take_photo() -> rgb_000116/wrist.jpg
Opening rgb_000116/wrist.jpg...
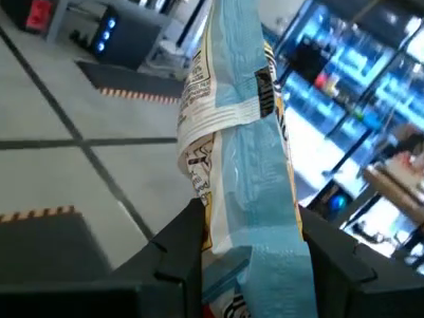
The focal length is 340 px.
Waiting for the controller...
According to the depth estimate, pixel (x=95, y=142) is 2.1 m from the camera.
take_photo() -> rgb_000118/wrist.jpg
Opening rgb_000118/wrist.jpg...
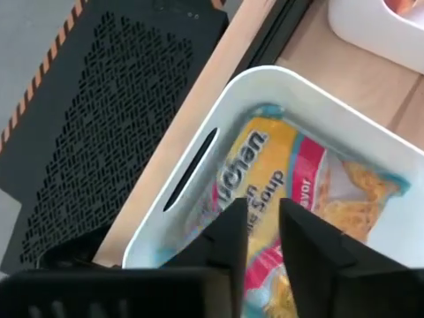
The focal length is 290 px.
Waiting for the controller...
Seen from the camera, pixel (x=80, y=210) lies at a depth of 0.5 m.
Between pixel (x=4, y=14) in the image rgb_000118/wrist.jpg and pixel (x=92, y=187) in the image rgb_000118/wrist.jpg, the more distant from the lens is pixel (x=4, y=14) in the image rgb_000118/wrist.jpg.
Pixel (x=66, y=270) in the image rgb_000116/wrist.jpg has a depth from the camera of 1.3 m.
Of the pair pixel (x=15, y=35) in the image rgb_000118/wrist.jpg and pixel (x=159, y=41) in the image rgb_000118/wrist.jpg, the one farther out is pixel (x=15, y=35) in the image rgb_000118/wrist.jpg.
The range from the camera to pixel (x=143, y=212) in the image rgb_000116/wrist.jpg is 1.8 m.
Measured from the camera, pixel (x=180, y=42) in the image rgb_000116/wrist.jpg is 4.2 m away.
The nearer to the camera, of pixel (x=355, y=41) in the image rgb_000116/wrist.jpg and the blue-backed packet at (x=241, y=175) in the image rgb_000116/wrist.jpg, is the blue-backed packet at (x=241, y=175) in the image rgb_000116/wrist.jpg.
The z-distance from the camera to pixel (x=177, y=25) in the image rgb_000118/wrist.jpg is 0.5 m.
